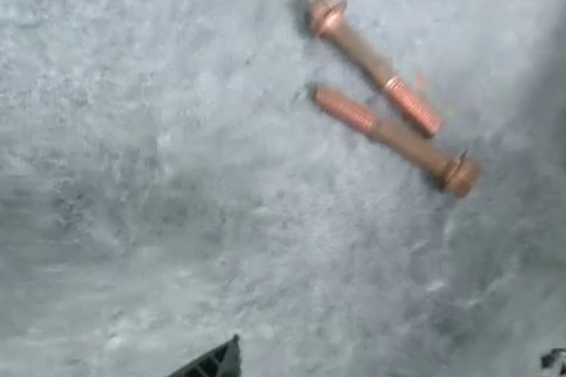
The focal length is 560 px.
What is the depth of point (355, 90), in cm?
24.5
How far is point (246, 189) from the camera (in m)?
0.23
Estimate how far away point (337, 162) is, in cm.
23.5
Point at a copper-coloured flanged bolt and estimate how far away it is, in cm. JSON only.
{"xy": [326, 11], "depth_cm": 23.4}
